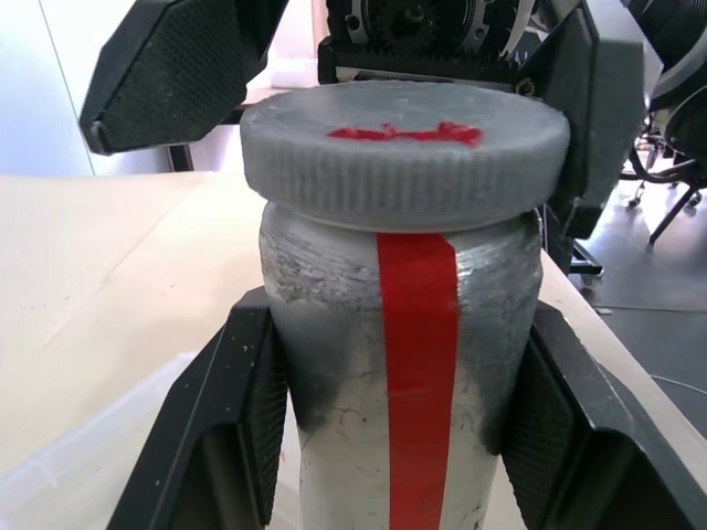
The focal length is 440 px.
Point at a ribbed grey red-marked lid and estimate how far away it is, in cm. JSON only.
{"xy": [317, 188], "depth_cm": 5.5}
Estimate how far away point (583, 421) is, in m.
0.057
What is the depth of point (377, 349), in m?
0.061
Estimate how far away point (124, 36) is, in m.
0.066
